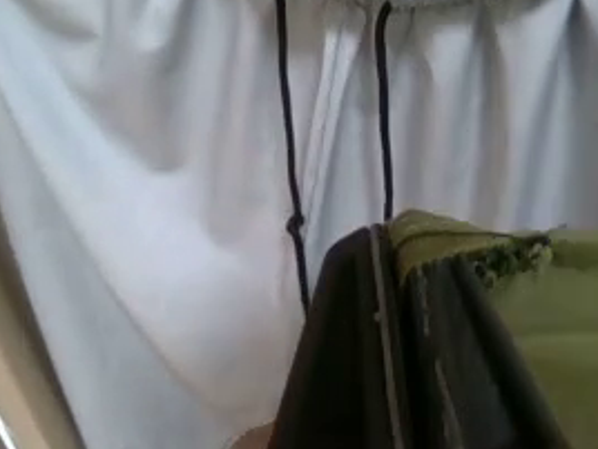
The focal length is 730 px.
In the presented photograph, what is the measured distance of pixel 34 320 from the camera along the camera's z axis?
0.599m

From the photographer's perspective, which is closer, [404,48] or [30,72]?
[404,48]

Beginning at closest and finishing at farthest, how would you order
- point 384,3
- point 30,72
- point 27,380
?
point 384,3 → point 30,72 → point 27,380

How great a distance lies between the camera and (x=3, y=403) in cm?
61.9

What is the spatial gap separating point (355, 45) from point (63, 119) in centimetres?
21.6

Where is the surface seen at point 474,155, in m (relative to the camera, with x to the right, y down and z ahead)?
(0.093, -0.037, 0.384)

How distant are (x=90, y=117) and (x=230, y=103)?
0.106 m

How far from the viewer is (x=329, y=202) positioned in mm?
420

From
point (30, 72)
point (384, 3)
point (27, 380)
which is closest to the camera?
point (384, 3)

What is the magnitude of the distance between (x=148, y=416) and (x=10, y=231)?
0.746 ft

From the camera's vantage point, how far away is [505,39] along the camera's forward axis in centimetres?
33.7

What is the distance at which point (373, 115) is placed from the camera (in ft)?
1.251

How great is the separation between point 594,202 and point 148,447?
1.624ft

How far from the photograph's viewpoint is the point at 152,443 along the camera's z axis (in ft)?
2.267

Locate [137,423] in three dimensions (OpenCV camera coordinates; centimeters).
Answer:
(-15.0, 18.5, 66.8)

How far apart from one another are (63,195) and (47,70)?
0.285ft

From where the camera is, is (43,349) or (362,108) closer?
(362,108)

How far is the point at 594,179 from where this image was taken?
1.189 ft

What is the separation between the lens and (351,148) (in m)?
0.396

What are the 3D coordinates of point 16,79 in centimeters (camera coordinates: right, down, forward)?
(-17.4, -8.9, 46.4)

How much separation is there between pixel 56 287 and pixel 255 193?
0.693 feet

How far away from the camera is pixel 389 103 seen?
0.377 meters

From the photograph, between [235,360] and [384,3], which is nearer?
[384,3]
